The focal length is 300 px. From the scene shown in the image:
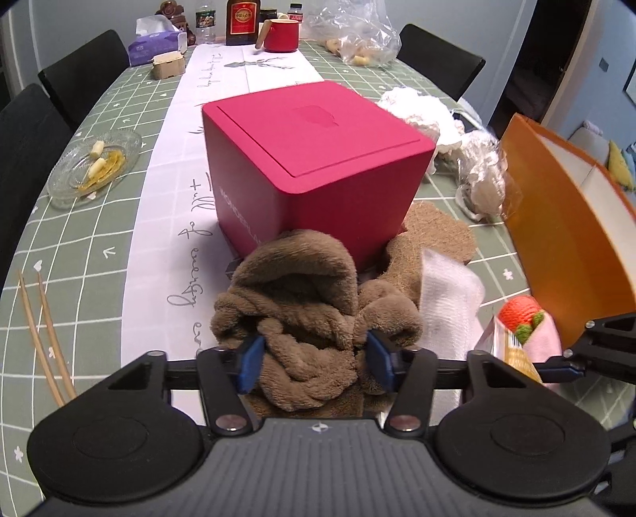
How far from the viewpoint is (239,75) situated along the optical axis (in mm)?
496

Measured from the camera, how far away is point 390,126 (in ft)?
0.58

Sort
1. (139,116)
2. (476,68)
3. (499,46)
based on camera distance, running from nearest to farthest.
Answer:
1. (139,116)
2. (476,68)
3. (499,46)

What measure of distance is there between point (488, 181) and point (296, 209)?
10.16 inches

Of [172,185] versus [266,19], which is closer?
[172,185]

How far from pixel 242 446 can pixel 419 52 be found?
1.01 meters

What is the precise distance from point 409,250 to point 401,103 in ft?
0.70

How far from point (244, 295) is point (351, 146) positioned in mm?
97

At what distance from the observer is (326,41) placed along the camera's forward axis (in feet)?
2.19

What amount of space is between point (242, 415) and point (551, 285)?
11.93 inches

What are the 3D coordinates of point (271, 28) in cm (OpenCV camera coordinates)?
(-12.2, -59.5, 56.3)

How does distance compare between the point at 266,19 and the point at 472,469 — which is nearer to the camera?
the point at 472,469

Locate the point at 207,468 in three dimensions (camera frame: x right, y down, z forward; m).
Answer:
(-0.022, 0.039, 0.045)

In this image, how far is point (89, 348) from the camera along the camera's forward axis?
0.568ft

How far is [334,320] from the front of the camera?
140mm

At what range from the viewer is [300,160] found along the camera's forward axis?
13.9cm

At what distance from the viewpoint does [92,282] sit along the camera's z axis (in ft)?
0.67

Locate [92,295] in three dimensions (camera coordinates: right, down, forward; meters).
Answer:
(-0.195, 0.026, 0.199)

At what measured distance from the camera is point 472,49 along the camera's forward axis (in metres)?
0.96

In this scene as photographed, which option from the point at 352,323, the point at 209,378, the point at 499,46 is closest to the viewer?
the point at 209,378

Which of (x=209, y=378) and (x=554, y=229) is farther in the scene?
(x=554, y=229)

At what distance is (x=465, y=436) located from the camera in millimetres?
51
